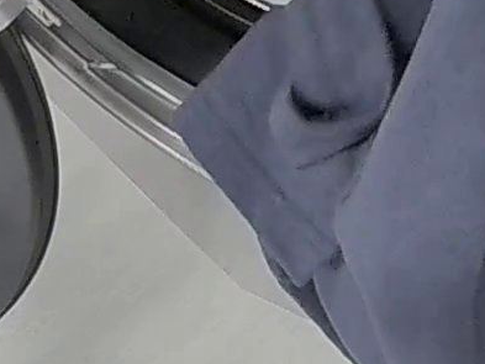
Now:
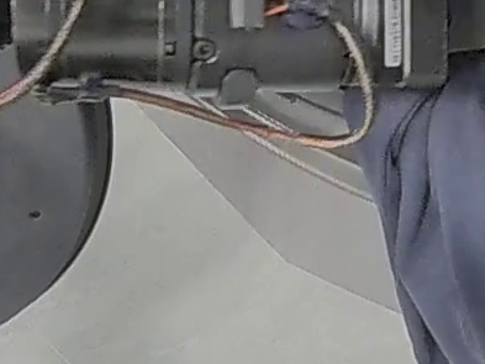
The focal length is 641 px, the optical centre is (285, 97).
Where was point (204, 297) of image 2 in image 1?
[161, 324]
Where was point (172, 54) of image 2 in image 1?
moved
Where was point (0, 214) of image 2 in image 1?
out of view
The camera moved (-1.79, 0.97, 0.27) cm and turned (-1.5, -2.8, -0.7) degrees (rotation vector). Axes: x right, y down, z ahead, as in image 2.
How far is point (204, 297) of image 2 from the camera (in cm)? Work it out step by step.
In image 1: (161, 324)
Lens distortion: too large to triangulate
Depth ≈ 75.3 cm
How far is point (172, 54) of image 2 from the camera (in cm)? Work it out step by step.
In image 1: it moved, so can't triangulate
Depth ≈ 18.5 cm
